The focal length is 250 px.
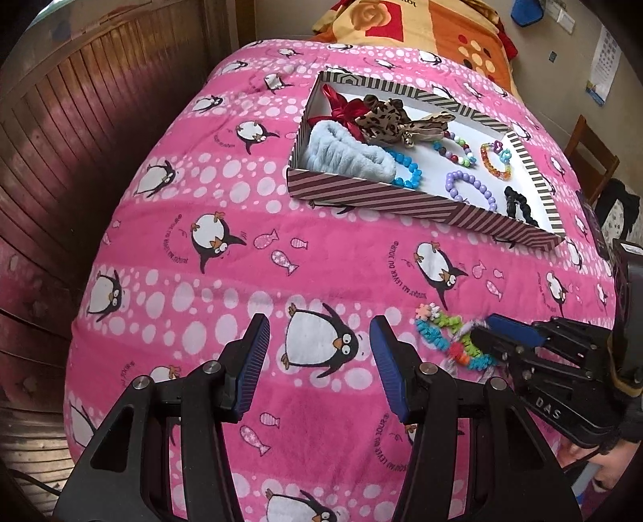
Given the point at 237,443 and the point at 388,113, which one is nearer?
the point at 237,443

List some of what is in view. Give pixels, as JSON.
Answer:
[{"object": "wooden wall panel", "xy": [80, 120]}, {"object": "orange quilt", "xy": [422, 28]}, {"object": "wooden chair", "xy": [594, 157]}]

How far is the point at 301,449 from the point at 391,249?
0.165 m

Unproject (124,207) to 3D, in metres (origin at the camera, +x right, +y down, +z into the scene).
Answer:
(-0.204, -0.059, 0.197)

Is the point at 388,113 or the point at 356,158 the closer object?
the point at 356,158

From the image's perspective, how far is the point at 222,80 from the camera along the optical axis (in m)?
0.293

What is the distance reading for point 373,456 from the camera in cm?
12.9

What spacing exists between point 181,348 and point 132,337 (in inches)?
1.84

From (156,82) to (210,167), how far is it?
1.105 ft

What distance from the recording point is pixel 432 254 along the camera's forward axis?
0.199 m

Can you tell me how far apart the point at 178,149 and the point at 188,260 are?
146 millimetres

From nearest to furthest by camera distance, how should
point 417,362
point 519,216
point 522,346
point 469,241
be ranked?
point 417,362, point 522,346, point 469,241, point 519,216

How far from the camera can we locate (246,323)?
0.164 m

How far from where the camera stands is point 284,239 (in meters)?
0.195

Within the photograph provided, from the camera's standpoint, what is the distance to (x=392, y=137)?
0.235 m

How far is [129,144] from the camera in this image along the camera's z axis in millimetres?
302

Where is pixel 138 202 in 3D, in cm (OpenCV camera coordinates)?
(-18.4, -6.1, 19.9)

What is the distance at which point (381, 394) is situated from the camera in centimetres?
15.0
